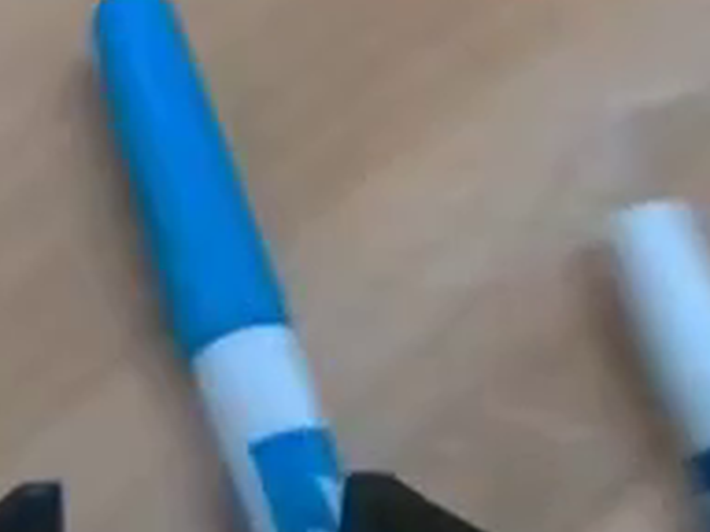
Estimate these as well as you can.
**Question:** What distance is point (242, 378) from the camera at?
**Answer:** 10.5 cm

**Question:** The blue-capped white felt-tip marker at (227, 371): more than 4 cm from the lens or not?
**Answer:** yes

**Question:** I'm wondering how far point (626, 123) is from the blue-capped white felt-tip marker at (227, 371).
**Answer:** 6.0 cm

**Question:** how far past point (408, 463) is point (626, 123), depth-wise
**Answer:** 2.9 cm

**Question:** distance from camera to point (134, 72)?
**Answer:** 12.0 cm

**Question:** Report the depth value at point (637, 459).
**Answer:** 12.1 cm

**Question:** the depth at point (345, 149)?
**Answer:** 13.1 cm

